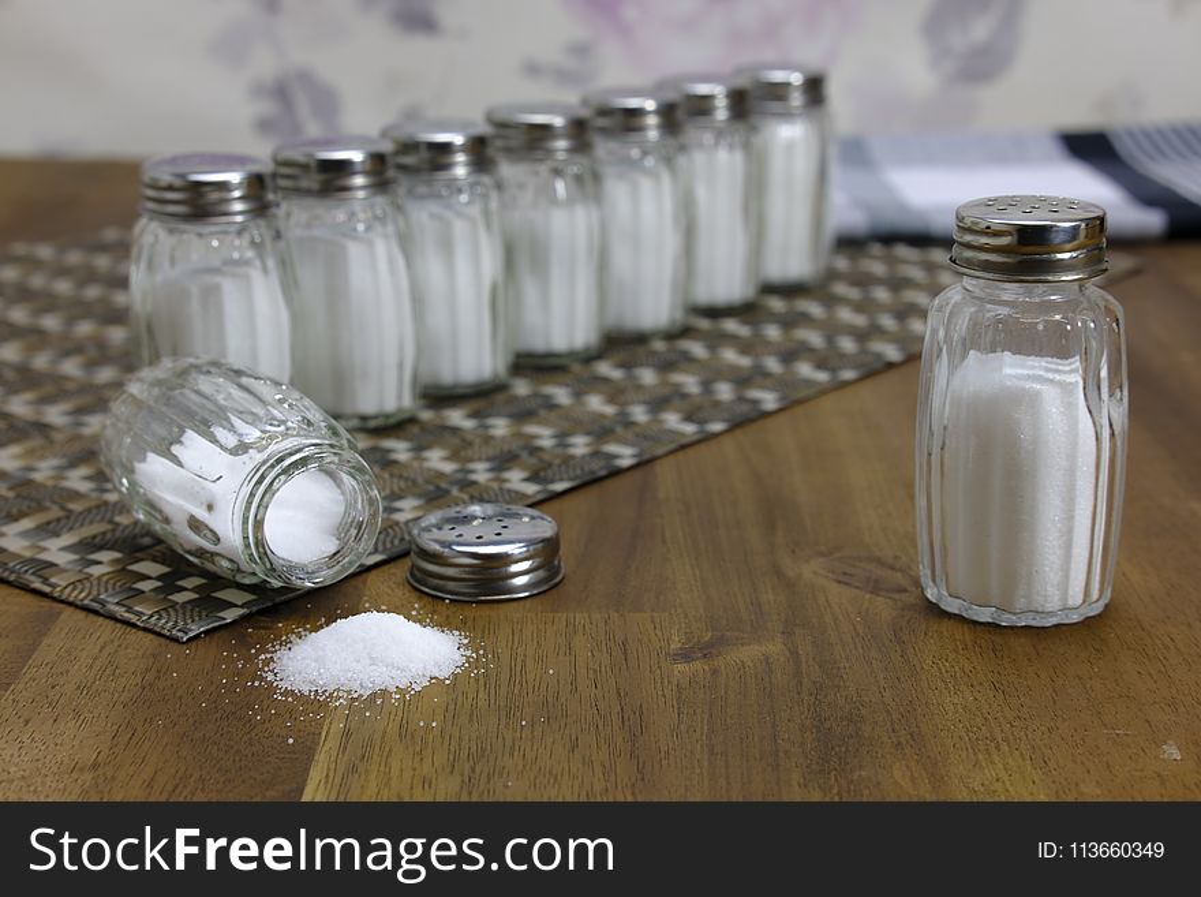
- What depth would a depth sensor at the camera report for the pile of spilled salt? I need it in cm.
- 52.6 cm
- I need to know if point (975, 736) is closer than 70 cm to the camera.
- Yes
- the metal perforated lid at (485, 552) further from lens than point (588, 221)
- No
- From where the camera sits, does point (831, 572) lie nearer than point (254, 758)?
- No
